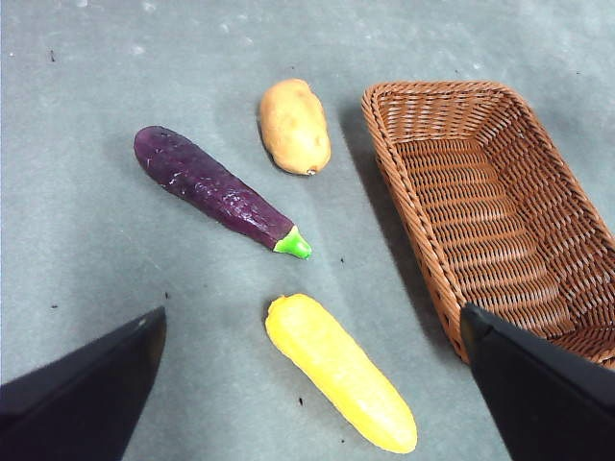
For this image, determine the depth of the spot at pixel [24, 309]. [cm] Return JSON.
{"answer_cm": 29.7}
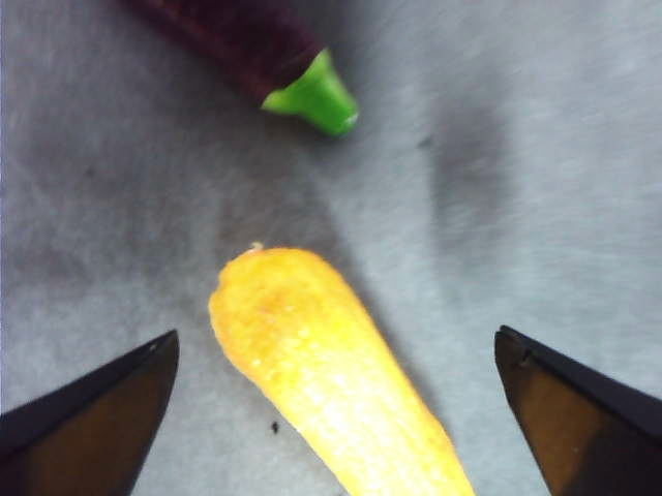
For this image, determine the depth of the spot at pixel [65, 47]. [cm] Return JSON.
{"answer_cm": 15.6}
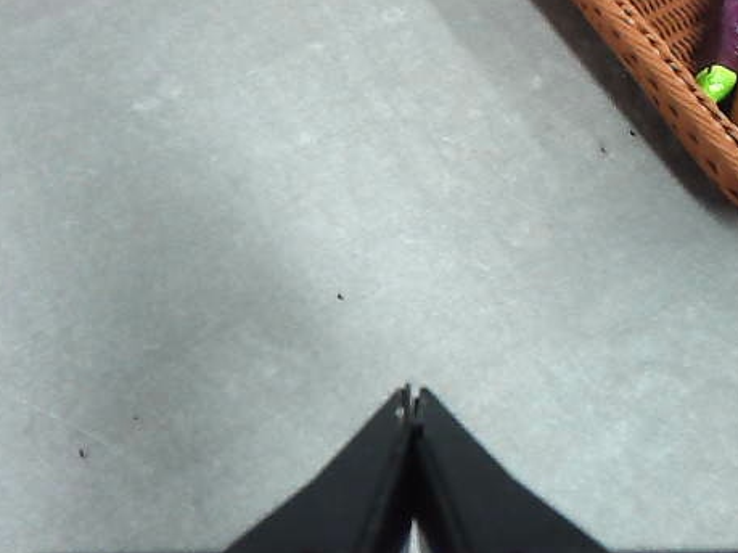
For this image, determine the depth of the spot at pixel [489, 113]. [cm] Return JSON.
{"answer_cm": 45.6}
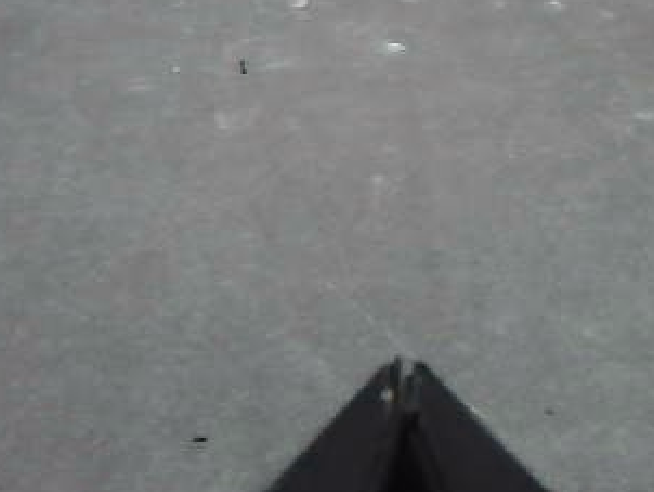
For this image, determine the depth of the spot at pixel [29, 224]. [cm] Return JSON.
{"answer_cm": 39.1}
